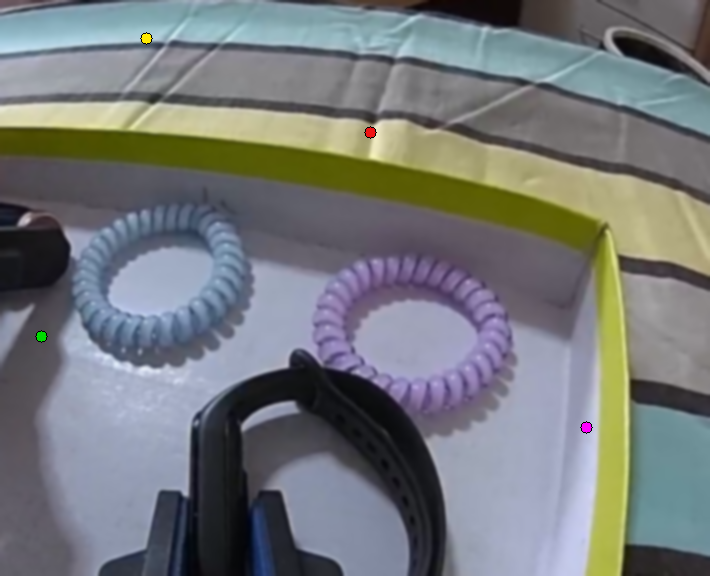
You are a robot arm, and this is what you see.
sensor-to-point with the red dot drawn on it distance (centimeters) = 22.3
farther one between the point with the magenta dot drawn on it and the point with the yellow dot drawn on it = point with the yellow dot drawn on it
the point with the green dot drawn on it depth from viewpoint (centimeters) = 15.2
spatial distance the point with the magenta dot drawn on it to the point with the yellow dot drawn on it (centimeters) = 27.5
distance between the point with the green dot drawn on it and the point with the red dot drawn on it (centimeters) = 14.2
